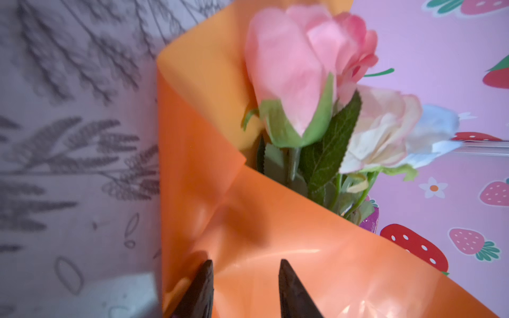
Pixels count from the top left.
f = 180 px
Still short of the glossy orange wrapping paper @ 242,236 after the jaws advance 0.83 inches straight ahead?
no
